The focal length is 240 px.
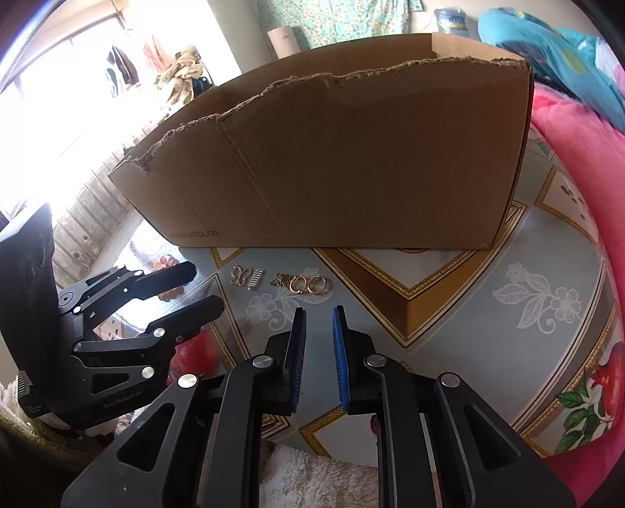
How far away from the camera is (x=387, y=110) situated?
0.235ft

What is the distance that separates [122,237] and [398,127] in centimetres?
223.5

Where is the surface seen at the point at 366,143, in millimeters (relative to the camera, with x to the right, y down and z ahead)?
(19, -45, 86)

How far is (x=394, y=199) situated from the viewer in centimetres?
11.0

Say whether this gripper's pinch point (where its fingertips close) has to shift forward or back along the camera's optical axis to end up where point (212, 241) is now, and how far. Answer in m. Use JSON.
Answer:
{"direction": "forward", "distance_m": 0.061}

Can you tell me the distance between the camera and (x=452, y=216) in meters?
0.11

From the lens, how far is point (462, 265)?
12.8 cm

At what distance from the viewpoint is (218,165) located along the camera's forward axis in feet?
0.36

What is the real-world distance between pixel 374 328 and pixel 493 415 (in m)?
0.08

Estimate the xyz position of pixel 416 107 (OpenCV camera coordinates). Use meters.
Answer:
(0.034, -0.052, 0.067)

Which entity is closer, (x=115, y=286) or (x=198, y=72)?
(x=115, y=286)

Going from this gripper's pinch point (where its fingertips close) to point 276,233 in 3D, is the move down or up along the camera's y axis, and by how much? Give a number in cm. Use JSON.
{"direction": "up", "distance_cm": 5.2}

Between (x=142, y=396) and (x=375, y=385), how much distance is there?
10.8cm

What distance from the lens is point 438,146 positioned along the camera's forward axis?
0.257 ft

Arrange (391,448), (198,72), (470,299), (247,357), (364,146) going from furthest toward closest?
(198,72) → (247,357) → (470,299) → (364,146) → (391,448)

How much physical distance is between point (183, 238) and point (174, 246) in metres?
0.05

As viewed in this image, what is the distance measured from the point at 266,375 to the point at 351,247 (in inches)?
4.14

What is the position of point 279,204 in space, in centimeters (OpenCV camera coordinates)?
(-2.2, -2.9, 12.8)

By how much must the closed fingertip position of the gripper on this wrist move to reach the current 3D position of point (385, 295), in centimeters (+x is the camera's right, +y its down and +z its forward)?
(3.8, -1.4, 0.6)

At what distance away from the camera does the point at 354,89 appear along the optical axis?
0.07 meters

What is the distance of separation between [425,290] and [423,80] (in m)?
0.11

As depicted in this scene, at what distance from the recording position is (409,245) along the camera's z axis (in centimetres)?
13.9

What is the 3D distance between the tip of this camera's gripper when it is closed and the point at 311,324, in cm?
1.2

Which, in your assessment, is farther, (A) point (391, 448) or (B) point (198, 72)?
(B) point (198, 72)

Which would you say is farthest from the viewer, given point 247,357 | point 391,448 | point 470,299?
point 247,357

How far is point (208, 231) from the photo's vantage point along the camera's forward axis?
0.579 feet
